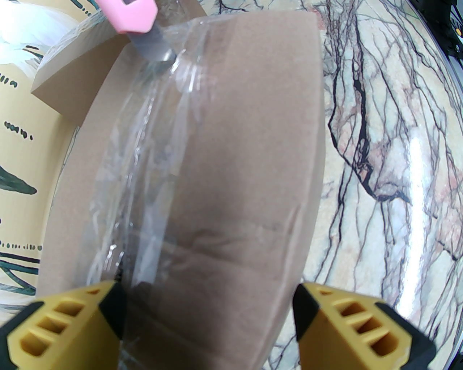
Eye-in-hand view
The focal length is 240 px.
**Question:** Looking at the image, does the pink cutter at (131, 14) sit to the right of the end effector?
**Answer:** Nope

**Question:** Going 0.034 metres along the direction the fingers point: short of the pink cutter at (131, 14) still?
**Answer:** Yep

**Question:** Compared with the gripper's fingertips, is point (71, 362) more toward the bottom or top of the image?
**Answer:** Bottom

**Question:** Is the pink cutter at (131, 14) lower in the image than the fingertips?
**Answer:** Nope

